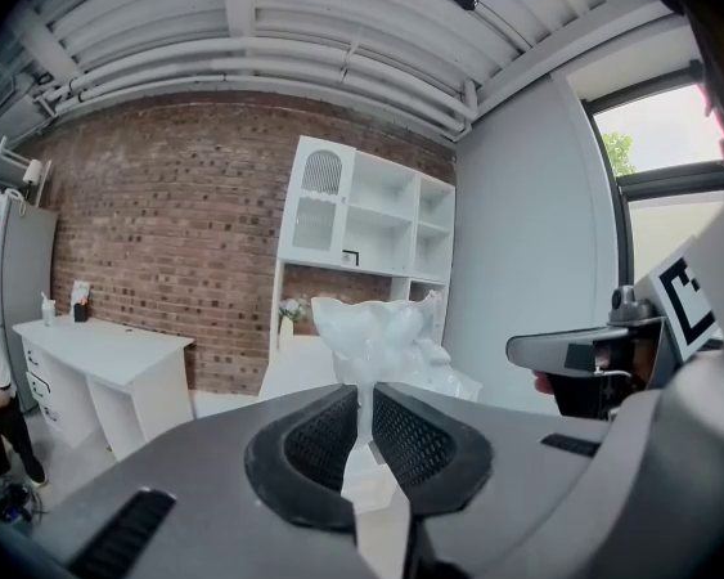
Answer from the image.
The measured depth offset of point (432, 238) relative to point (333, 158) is four hundred twenty-eight millimetres.
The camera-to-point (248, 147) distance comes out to nine hundred seventy-one millimetres.
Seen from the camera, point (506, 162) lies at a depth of one thousand twenty millimetres.
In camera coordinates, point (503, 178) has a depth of one thousand fifty-four millimetres.
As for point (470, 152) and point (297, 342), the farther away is point (470, 152).
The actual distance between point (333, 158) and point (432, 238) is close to eight hundred twenty-three millimetres.
